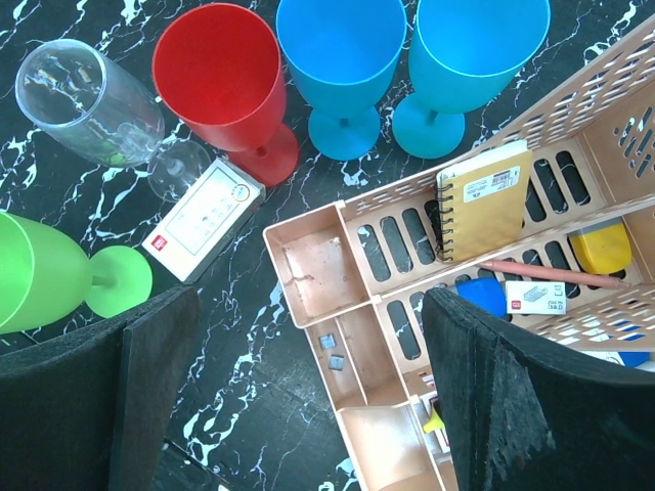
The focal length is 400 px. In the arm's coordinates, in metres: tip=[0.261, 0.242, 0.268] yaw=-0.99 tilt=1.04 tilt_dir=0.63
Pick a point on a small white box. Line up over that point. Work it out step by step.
Small white box: at (219, 204)
Spot straight below the gripper: (335, 305)
Offset right in the image ≈ -0.106 m
Offset up in the image ≈ 0.094 m
Image right, in the arm's axes = (cos(yaw), sin(yaw)) = (cos(-0.99), sin(-0.99)) = (0.549, -0.836)
Image up, in the arm's axes = (-sin(yaw), cos(yaw)) = (0.836, 0.549)
Move = offset right × image right + offset up × image up = -0.106 × (0.549, -0.836) + 0.094 × (0.836, 0.549) = (0.020, 0.140) m
New position = tip + move = (0.261, 0.242) + (0.020, 0.140) = (0.281, 0.382) m
Length of the move = √(0.020² + 0.140²) = 0.141 m
Lined up before the move (within 0.02 m)? 0.141 ≥ 0.02, so no
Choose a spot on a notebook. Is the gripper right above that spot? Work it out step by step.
Notebook: at (481, 189)
Spot straight below the gripper: (335, 305)
Offset right in the image ≈ 0.125 m
Offset up in the image ≈ 0.094 m
Image right, in the arm's axes = (cos(yaw), sin(yaw)) = (cos(-0.99), sin(-0.99)) = (0.549, -0.836)
Image up, in the arm's axes = (-sin(yaw), cos(yaw)) = (0.836, 0.549)
Move = offset right × image right + offset up × image up = 0.125 × (0.549, -0.836) + 0.094 × (0.836, 0.549) = (0.147, -0.053) m
New position = tip + move = (0.261, 0.242) + (0.147, -0.053) = (0.408, 0.189) m
Length of the move = √(0.147² + (-0.053)²) = 0.156 m
Lined up (within 0.02 m)? 0.156 ≥ 0.02, so no
